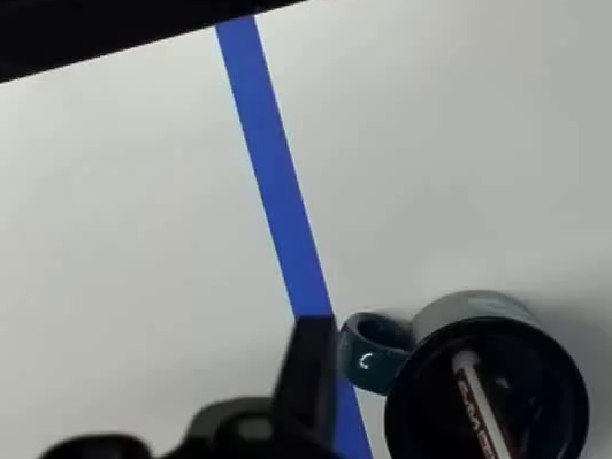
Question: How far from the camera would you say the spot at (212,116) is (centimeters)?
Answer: 49.9 cm

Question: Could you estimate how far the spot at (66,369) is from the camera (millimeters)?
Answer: 531 mm

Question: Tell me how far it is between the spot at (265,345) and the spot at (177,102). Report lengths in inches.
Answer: 6.0 in

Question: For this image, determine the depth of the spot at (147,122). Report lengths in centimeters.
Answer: 50.4 cm

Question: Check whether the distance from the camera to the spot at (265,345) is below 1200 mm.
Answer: yes

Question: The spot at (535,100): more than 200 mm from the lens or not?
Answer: yes

